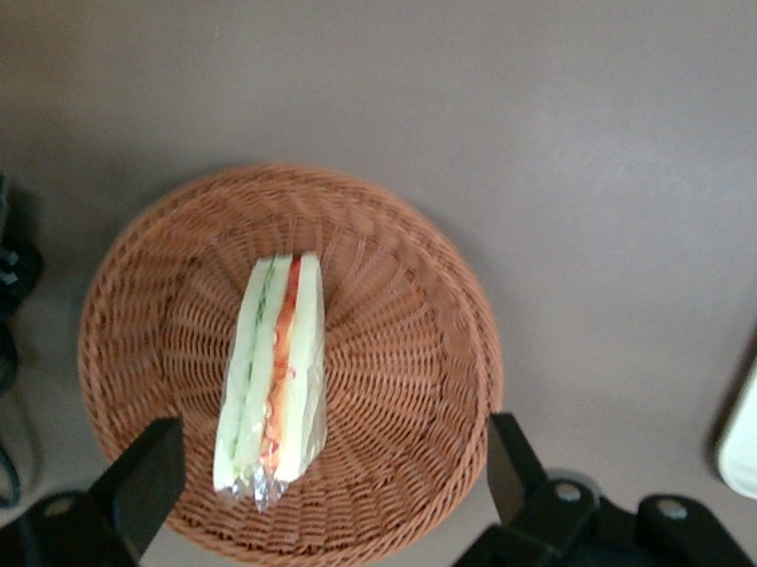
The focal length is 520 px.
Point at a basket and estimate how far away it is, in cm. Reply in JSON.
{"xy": [403, 325], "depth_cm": 37.9}
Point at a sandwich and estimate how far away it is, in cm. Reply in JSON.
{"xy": [273, 373], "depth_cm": 30.9}
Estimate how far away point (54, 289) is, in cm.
40.2
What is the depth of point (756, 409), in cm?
38.8
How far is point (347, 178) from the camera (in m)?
0.326
